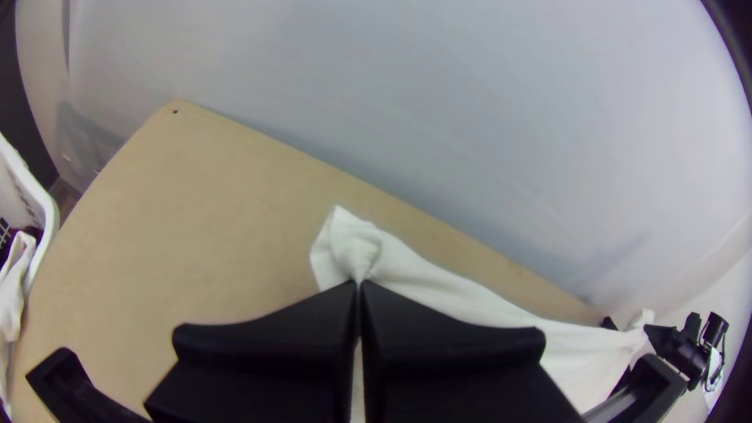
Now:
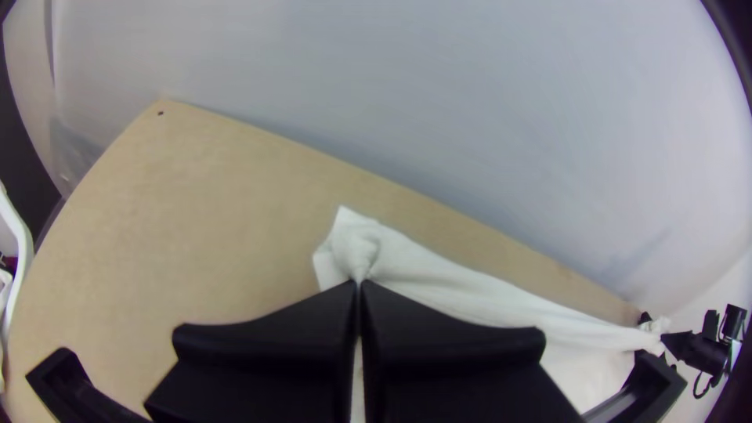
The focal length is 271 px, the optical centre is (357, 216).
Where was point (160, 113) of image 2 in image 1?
[174, 111]
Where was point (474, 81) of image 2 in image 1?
[425, 106]
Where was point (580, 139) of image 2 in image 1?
[522, 154]
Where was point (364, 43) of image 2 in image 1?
[340, 74]
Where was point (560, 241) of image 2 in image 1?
[511, 243]
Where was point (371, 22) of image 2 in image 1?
[346, 58]
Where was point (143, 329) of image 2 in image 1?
[159, 280]
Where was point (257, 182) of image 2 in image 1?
[252, 175]
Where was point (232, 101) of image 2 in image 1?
[235, 108]
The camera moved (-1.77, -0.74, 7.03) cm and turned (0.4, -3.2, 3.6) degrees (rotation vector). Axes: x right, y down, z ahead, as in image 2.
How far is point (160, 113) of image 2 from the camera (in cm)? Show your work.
In image 1: (174, 111)
Lens distortion: too large to triangulate
Estimated depth ~ 22.2 cm
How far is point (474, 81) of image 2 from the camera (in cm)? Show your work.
In image 1: (425, 106)
Lens distortion: too large to triangulate
Estimated depth ~ 19.2 cm
